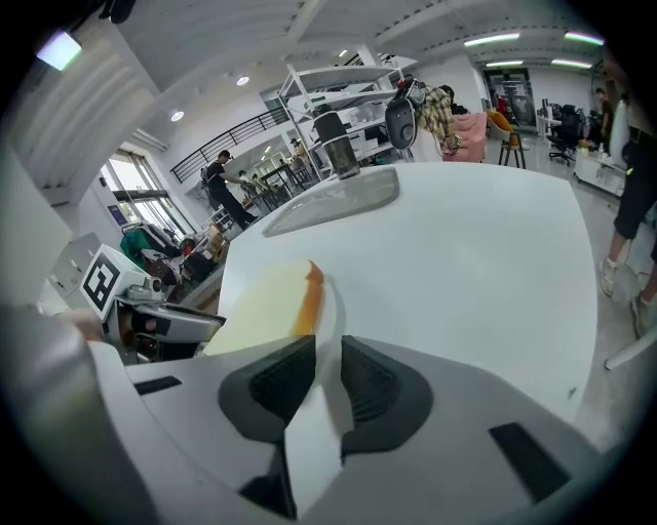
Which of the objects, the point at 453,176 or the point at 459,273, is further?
the point at 453,176

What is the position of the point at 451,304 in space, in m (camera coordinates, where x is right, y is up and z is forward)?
(0.099, -0.035, 0.104)

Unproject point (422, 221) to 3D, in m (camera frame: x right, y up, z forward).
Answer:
(0.128, 0.052, 0.190)

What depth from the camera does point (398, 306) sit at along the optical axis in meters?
0.12

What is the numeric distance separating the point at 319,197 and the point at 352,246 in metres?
0.31

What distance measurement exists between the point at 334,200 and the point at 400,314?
0.33m

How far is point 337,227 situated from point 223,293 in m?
0.27

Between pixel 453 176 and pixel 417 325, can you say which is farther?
pixel 453 176

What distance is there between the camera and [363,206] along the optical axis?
0.912ft

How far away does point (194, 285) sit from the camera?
2.05 meters

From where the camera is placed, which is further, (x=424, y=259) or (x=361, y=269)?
(x=361, y=269)

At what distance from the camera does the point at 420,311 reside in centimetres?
11.2

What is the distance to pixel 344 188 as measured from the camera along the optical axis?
1.428 feet

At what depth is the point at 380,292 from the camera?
0.14m

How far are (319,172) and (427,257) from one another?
2501 millimetres

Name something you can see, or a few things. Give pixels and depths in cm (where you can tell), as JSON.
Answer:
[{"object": "bread", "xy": [262, 303]}, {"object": "plate", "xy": [331, 309], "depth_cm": 15.3}]

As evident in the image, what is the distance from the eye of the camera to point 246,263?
34.4 cm

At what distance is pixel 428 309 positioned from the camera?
4.35 inches
